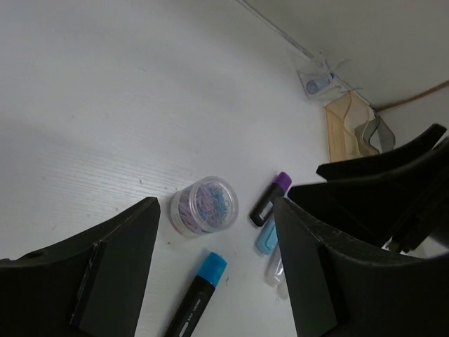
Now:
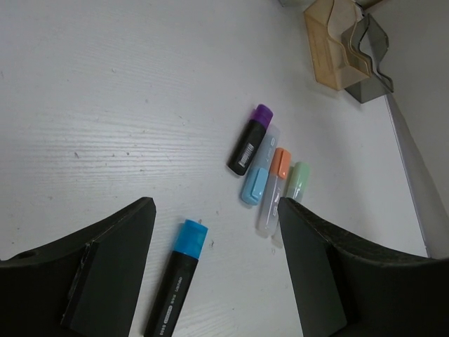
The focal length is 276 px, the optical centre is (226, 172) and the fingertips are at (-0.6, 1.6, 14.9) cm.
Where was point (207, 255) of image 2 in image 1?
[222, 288]
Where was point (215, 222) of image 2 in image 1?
[232, 262]
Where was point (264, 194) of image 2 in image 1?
[276, 248]
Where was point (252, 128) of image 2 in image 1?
[273, 190]
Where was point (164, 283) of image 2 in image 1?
[184, 303]
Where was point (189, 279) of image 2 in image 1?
[205, 303]
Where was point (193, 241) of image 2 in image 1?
[214, 270]
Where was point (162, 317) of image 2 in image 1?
[178, 331]
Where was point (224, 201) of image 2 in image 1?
[242, 245]
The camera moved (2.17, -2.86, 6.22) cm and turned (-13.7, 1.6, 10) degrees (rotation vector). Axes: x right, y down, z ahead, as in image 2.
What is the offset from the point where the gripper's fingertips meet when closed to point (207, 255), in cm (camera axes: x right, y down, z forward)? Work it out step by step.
Match in image 1: (222, 288)
Lens distortion: small
Corrected for the turn = (222, 288) rotated by (13.7, -1.6, -10) degrees = (228, 216)
Disparity in y = 216 − 255 = -39 px
Pixels from centre = 216 − 172 = 44 px
Depth = (focal length × move down − pixels from centre × move ahead) / disparity = (276 × (-2.86) − 44 × 6.22) / (-39) = (-789.36 − 273.68) / (-39) = -1063.04 / (-39) = 27.3 cm
Right of the camera = (x − centre x) × depth / focal length = (207 − 226) × 27.3 / 276 = -1.9 cm
Down from the camera = (y − centre y) × depth / focal length = (255 − 172) × 27.3 / 276 = 8.2 cm
From the fingertips = (right, down, depth) − fingertips = (-1.9, 8.2, 27.3) − (-0.6, 1.6, 14.9) = (-1.3, 6.6, 12.4) cm
Would closing now pinch that exact spot? no
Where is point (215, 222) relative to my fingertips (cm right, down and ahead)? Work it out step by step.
Match in image 1: (232, 262)
Lens distortion: small
Corrected for the turn = (232, 262) rotated by (13.7, -1.6, -10) degrees = (233, 192)
Disparity in y = 192 − 222 = -30 px
Pixels from centre = 192 − 172 = 20 px
Depth = (focal length × move down − pixels from centre × move ahead) / disparity = (276 × (-2.86) − 20 × 6.22) / (-30) = (-789.36 − 124.4) / (-30) = -913.76 / (-30) = 30.5 cm
Right of the camera = (x − centre x) × depth / focal length = (215 − 226) × 30.5 / 276 = -1.2 cm
Down from the camera = (y − centre y) × depth / focal length = (222 − 172) × 30.5 / 276 = 5.5 cm
From the fingertips = (right, down, depth) − fingertips = (-1.2, 5.5, 30.5) − (-0.6, 1.6, 14.9) = (-0.6, 3.9, 15.6) cm
Would closing now pinch that exact spot? no
